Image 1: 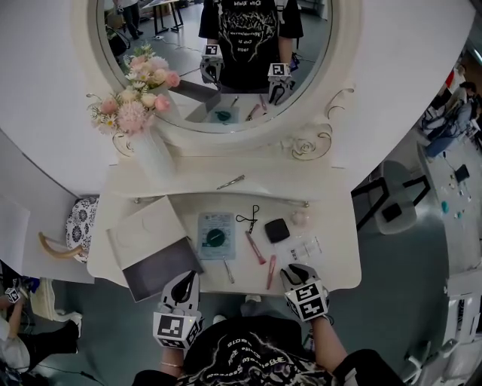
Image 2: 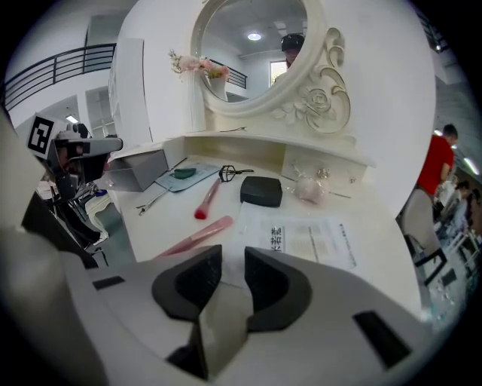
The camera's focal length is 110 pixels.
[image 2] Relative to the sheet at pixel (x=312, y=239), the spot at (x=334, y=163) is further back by 5.3 centimetres.
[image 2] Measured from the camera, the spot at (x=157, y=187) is 22.5 centimetres away.
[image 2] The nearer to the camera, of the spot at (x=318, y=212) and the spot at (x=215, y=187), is the spot at (x=318, y=212).
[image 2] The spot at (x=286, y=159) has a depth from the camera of 23.3 centimetres.
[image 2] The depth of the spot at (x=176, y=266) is 6.1 centimetres.
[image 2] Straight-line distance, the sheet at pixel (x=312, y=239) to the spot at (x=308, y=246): 1.3 centimetres.
